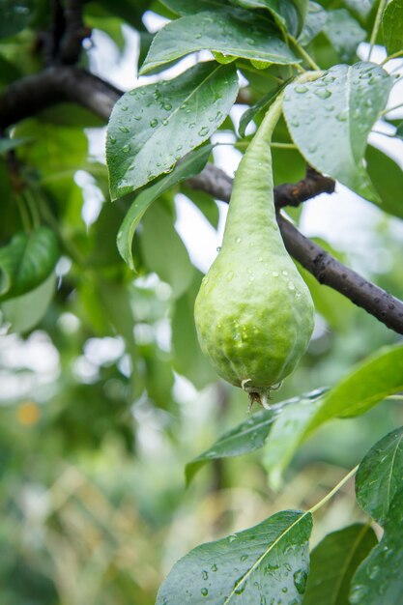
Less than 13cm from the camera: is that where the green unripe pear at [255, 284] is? no
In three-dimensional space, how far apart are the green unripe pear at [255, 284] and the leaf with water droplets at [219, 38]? As the crow flies, the green unripe pear at [255, 284] to the leaf with water droplets at [219, 38] is 9.4cm.
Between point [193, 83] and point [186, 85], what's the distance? Point [193, 83] and point [186, 85] sit about 0.3cm from each other.
